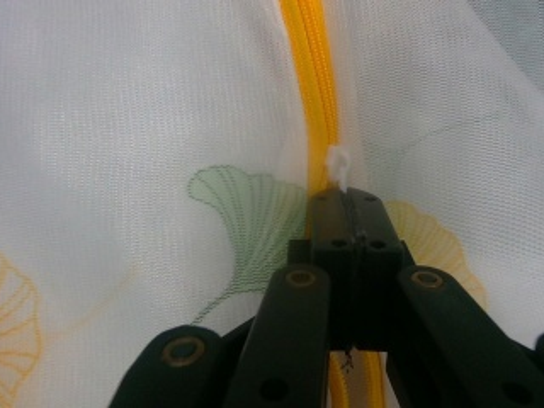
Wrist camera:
Depth of pixel (187,107) from the viewer?
1: 12 cm 2: 20 cm 3: 8 cm 4: 32 cm
1
The orange zipper at (311,94) — depth?
1: 10 cm 2: 20 cm
1
What's the distance to pixel (407,274) from the camera position?
1: 7 cm 2: 4 cm
1
How much distance separates the camera from pixel (147,133)?
1: 26 cm 2: 115 cm 3: 12 cm 4: 55 cm
3
Does pixel (420,130) appear closer to the camera than pixel (301,102) in this picture?
1: Yes 2: No
2
Work out how far pixel (191,301) is from the camera's viewpoint.
1: 13 cm 2: 6 cm 3: 9 cm
1
Say the depth of pixel (38,192).
1: 8 cm 2: 13 cm
2
